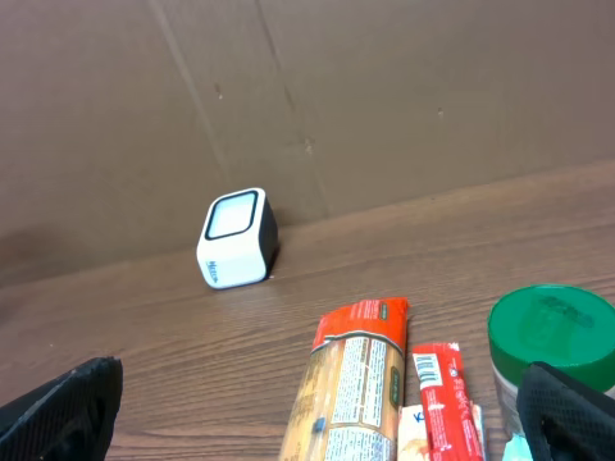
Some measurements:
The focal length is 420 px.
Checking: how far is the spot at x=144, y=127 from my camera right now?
Depth: 668 millimeters.
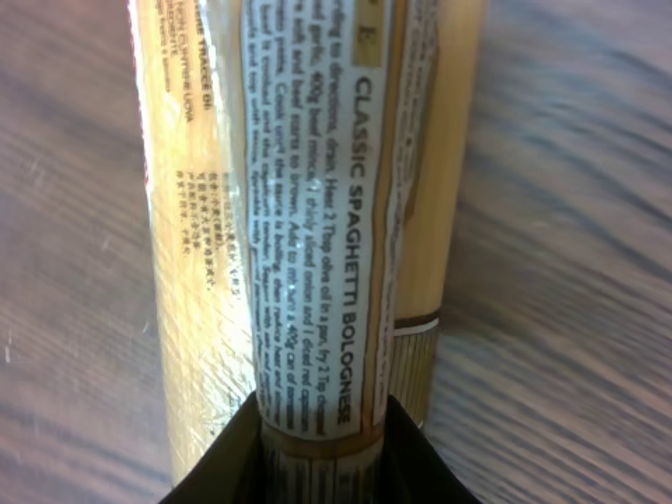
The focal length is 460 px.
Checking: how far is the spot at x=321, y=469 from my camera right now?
Depth: 67 millimeters.
